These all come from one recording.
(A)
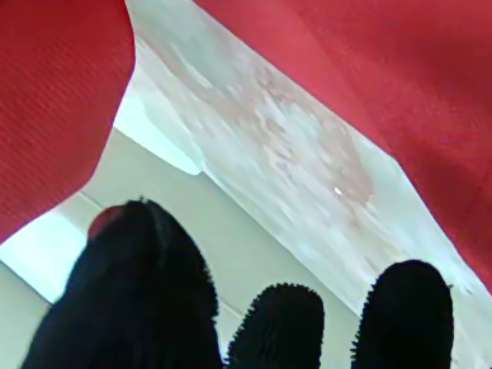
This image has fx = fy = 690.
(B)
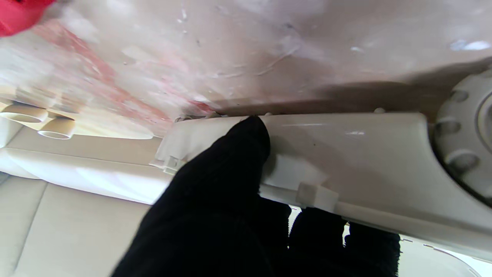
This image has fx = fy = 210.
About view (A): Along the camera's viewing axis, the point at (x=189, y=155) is 47.8 cm out.
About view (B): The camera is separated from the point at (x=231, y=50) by 12.1 cm.
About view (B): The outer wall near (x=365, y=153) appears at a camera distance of 9.2 cm.
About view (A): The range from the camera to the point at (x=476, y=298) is 28.1 cm.
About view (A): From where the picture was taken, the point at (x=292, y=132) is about 32.1 cm away.
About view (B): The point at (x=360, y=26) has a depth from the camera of 8.4 cm.
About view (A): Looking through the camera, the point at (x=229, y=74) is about 33.3 cm away.
